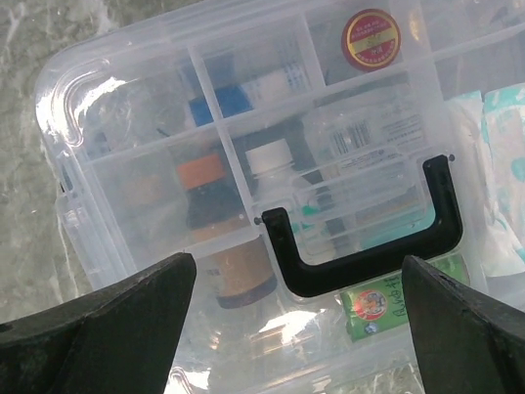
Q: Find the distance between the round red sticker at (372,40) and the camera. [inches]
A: ~6.0 inches
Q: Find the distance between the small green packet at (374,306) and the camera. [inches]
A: ~6.8 inches
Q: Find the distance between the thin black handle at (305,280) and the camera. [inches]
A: ~6.3 inches
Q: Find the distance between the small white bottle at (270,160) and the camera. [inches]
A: ~6.0 inches
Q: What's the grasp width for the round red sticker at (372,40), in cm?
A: ~2.4 centimetres
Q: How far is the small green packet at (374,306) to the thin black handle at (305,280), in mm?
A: ~37 millimetres
